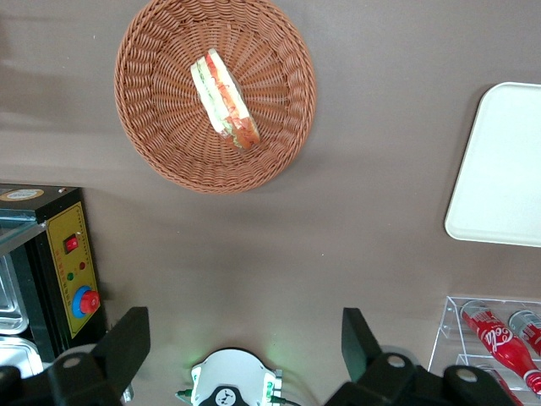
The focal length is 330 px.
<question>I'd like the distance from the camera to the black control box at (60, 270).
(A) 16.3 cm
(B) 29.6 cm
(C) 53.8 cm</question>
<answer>(C) 53.8 cm</answer>
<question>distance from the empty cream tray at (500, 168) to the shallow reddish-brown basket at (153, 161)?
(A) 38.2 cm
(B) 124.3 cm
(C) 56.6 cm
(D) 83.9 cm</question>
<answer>(C) 56.6 cm</answer>
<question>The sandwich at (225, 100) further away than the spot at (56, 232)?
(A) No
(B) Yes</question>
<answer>(A) No</answer>
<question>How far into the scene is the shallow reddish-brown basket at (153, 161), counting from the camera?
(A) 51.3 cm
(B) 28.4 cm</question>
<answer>(A) 51.3 cm</answer>
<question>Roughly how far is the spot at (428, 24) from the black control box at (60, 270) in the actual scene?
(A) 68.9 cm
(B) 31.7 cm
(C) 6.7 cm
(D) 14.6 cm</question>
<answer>(A) 68.9 cm</answer>
